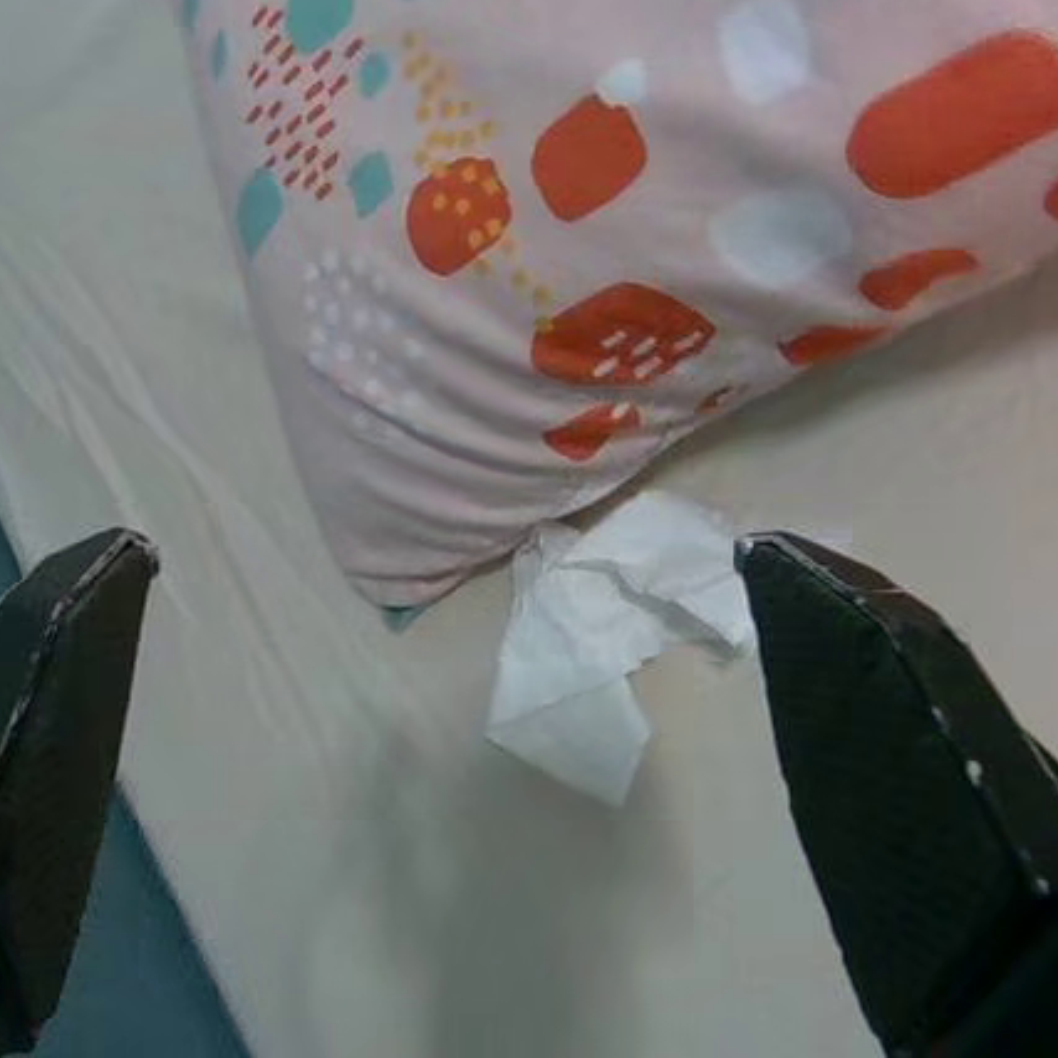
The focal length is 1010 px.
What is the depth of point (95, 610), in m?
0.09
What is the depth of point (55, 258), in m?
0.63
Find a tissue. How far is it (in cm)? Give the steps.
Pixel: (600, 625)
Edge pixels: (510, 751), (710, 514)
Size in pixels = sqrt((710 - 510)^2 + (751 - 514)^2) = 310 px
Actual size: about 11.1 cm
Depth = focal length * actual size / size in pixels = 1010 * 11.1 / 310 = 36.2 cm
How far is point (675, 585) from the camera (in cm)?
32.9
